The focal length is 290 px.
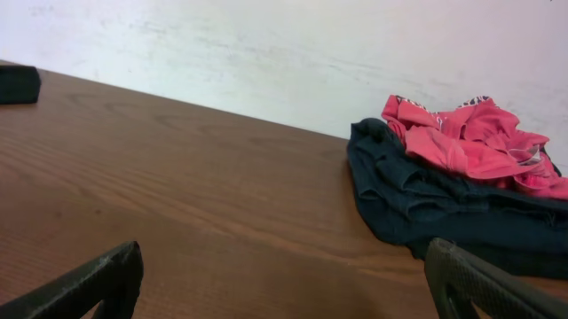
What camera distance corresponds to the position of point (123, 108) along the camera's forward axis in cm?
57.7

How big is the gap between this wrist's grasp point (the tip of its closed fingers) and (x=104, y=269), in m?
0.05

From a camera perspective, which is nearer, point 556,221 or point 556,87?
point 556,221

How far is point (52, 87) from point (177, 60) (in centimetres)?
27.1

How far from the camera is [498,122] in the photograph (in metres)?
0.46

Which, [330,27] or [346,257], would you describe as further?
[330,27]

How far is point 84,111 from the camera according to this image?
0.54m

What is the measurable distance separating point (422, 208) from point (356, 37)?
1.101ft

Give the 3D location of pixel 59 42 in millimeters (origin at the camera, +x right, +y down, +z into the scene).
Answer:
(-508, -265, 654)

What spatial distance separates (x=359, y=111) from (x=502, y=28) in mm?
267

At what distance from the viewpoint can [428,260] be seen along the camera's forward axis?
9.6 cm

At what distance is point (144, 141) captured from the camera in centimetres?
48.2

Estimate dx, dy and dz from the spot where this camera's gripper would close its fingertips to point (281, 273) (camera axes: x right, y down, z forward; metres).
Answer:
(0.001, 0.086, 0.206)

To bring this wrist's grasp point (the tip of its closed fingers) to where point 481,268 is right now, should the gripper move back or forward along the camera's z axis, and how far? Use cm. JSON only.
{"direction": "back", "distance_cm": 2.3}

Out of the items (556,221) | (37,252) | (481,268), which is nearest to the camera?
(481,268)

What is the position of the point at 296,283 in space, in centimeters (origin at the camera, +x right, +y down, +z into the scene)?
(1.6, 12.8, 29.4)

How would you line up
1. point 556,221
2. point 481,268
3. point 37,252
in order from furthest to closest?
point 556,221 > point 37,252 > point 481,268

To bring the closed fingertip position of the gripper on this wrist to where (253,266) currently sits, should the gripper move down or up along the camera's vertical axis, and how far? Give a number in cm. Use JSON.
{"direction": "down", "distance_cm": 7.9}

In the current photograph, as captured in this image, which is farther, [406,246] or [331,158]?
[331,158]

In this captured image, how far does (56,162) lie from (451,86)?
2.158 feet

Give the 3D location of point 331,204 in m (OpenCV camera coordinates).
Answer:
(0.073, 0.067, 0.418)

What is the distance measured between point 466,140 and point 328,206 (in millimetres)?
247

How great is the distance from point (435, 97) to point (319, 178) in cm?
28.6

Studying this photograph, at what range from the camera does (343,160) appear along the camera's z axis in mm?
538

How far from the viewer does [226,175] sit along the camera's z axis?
0.43 meters

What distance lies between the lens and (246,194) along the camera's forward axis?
0.40 meters

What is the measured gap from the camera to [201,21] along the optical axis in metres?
0.57
